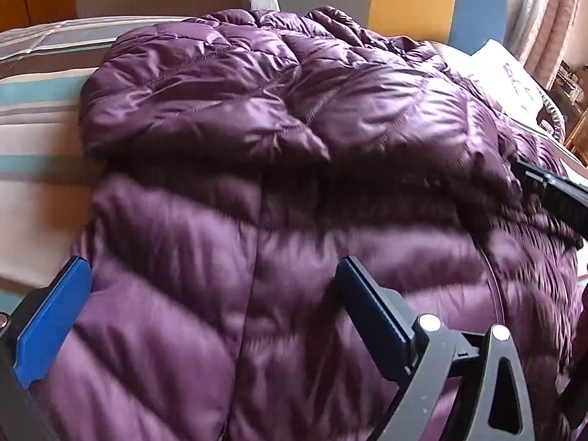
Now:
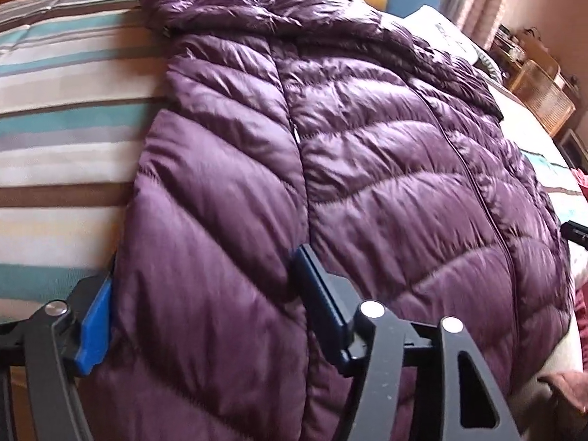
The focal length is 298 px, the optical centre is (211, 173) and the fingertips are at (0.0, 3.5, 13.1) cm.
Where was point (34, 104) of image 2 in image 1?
out of view
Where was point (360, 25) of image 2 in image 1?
[438, 152]
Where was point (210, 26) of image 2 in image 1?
[158, 156]
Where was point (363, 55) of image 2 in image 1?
[432, 199]
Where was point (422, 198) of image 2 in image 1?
out of view
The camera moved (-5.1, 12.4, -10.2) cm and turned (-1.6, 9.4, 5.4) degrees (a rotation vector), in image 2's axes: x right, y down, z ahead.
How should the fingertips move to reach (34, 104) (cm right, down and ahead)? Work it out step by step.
In image 1: out of view, so can't triangulate
Estimated depth ~ 21.1 cm
Right of the camera ~ -14.8 cm
Down from the camera ~ -5.8 cm
From the fingertips = (right, down, depth) - fingertips = (-14.8, -5.8, 21.1) - (0.0, 3.5, 13.1) = (-14.8, -9.3, 8.0) cm
Would the fingertips close on that exact spot? no
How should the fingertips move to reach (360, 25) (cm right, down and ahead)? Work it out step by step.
In image 1: (438, 152)
Lens distortion: too large to triangulate
Estimated depth ~ 25.0 cm
Right of the camera ~ 15.3 cm
Down from the camera ~ -15.1 cm
From the fingertips = (right, down, depth) - fingertips = (15.3, -15.1, 25.0) - (0.0, 3.5, 13.1) = (15.3, -18.6, 11.9) cm
Would the fingertips close on that exact spot? no
